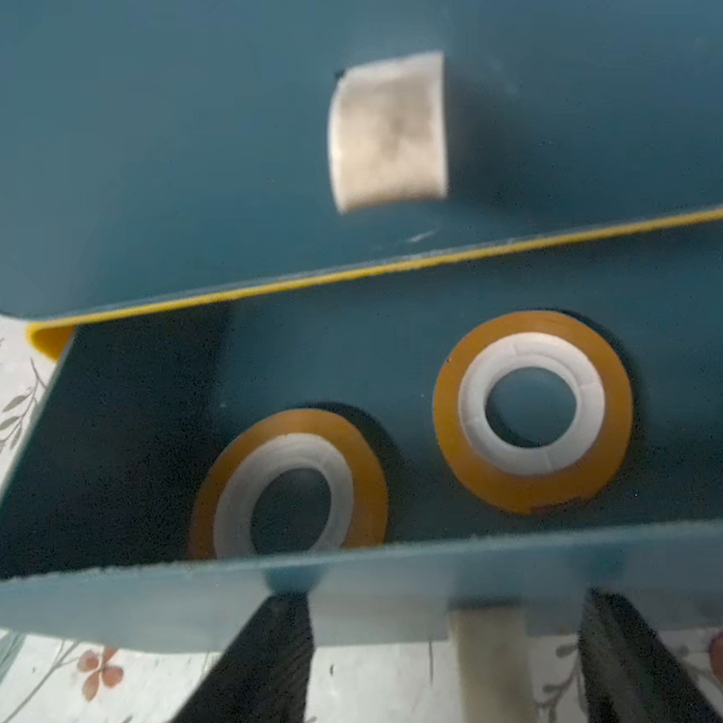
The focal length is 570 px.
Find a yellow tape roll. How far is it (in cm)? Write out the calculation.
Pixel: (514, 477)
Endpoints: (437, 436), (629, 383)
Size in pixels = √((629 − 437)² + (436 − 383)²) = 199 px
Physical size ≈ 5.5 cm
Distance = focal length × physical size ÷ size in pixels = 570 × 5.5 ÷ 199 = 15.8 cm
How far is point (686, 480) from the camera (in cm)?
14.9
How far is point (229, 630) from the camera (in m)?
0.122
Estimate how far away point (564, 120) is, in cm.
8.3
